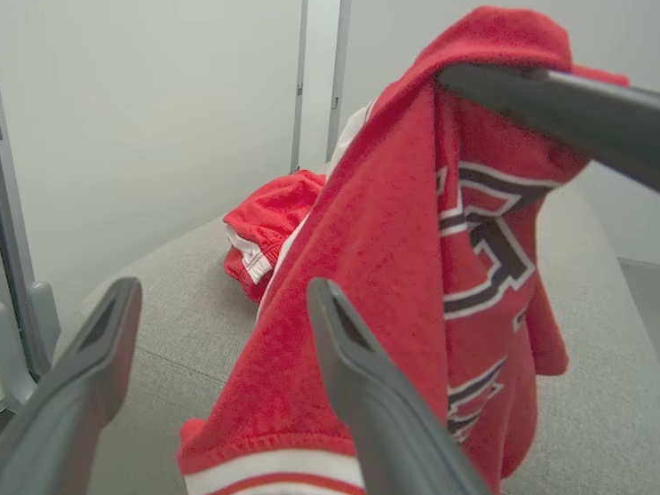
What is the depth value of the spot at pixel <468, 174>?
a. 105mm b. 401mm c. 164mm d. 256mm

c

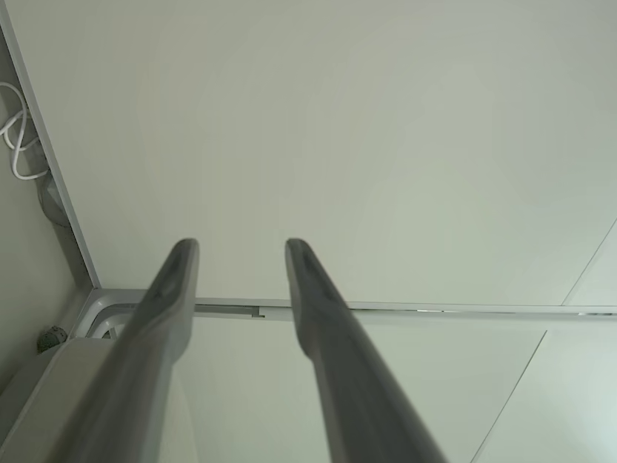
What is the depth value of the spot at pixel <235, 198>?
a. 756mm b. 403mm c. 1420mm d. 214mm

a

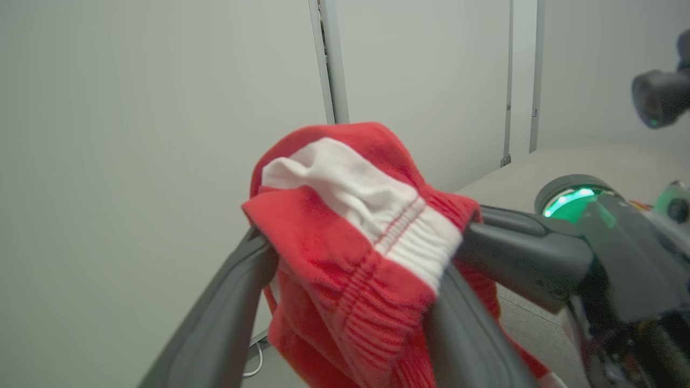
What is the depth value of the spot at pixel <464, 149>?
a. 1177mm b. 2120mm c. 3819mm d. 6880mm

a

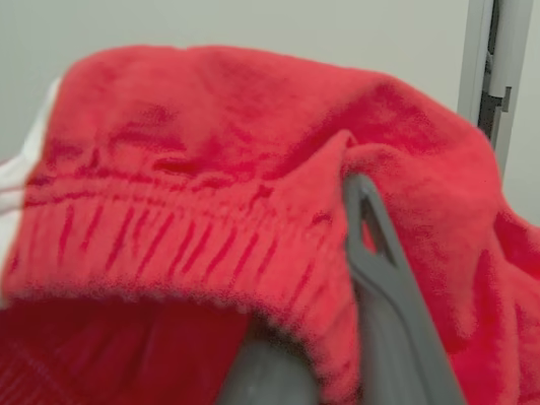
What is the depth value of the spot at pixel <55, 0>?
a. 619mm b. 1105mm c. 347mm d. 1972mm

a

